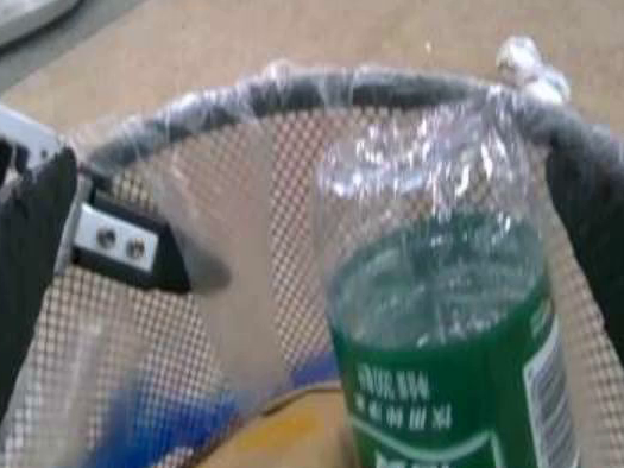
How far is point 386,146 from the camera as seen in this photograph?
179 millimetres

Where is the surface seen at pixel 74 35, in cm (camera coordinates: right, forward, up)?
(-53.7, 125.1, 33.7)

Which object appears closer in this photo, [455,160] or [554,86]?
[455,160]

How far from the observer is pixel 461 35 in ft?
3.701

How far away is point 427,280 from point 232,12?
1.176 m

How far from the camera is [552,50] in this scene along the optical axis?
3.507ft

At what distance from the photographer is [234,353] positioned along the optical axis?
244 millimetres

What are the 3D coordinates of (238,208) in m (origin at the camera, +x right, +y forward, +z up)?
(-0.028, 0.219, 0.007)

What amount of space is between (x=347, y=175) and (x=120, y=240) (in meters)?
0.083

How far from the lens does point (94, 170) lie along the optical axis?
7.80 inches

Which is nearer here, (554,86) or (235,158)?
(235,158)

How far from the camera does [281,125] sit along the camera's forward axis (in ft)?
0.679

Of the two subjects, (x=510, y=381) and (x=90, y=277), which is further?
(x=90, y=277)

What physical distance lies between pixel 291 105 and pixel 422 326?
7.5 cm

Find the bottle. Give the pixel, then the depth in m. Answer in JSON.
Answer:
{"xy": [459, 361], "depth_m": 0.162}

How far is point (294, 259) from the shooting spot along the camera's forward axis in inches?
9.05

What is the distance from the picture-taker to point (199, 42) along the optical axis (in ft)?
3.876

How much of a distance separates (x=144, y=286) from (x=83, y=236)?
0.027m
